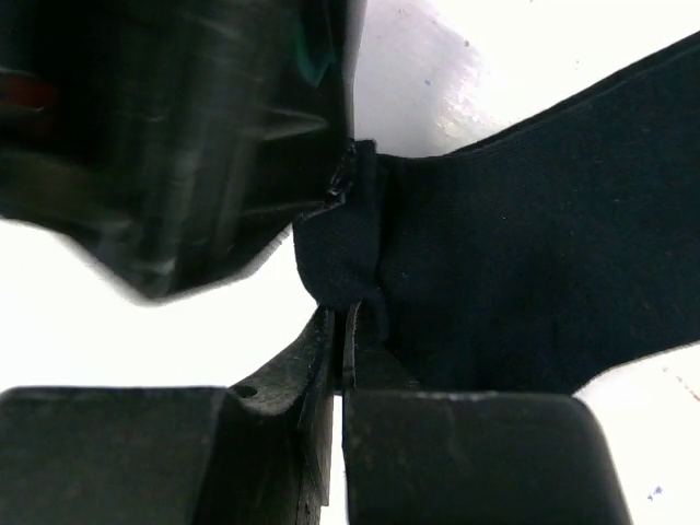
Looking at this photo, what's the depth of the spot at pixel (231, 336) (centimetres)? Around 17cm.
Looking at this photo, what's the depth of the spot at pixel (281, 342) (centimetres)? Around 17cm.
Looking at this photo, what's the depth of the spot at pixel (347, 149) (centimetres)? Around 11cm.
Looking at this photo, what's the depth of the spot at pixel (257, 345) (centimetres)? Around 17cm.
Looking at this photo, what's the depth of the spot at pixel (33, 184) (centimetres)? Around 5cm.
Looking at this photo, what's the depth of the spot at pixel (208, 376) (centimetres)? Around 17cm.
